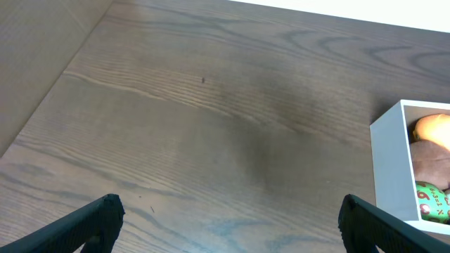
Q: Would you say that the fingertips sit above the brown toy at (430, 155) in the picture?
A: no
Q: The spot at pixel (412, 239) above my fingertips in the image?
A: no
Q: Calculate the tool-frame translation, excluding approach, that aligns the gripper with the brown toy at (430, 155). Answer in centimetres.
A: right 31.3, down 12.0
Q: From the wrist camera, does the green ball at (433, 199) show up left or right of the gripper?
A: right
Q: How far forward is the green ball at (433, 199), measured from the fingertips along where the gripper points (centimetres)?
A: 17.1
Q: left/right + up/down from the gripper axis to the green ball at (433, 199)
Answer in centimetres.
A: right 29.2, down 16.1
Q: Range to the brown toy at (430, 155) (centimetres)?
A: 34.6
